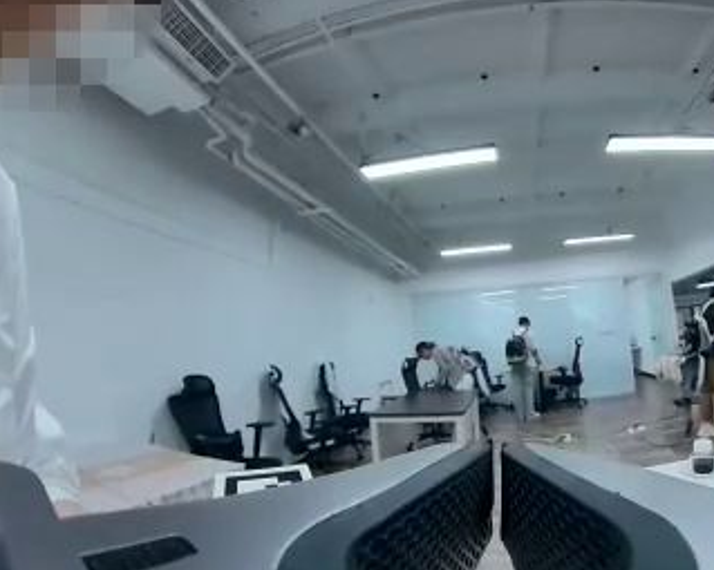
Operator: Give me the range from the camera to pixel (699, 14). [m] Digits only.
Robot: 1.167
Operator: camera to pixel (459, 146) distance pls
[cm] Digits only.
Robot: 368.9
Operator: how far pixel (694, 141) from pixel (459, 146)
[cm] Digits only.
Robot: 253.7
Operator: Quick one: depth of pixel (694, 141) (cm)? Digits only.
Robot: 164.3
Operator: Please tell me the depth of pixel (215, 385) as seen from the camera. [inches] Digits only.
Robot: 115.4
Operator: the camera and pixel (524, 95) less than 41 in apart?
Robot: No.
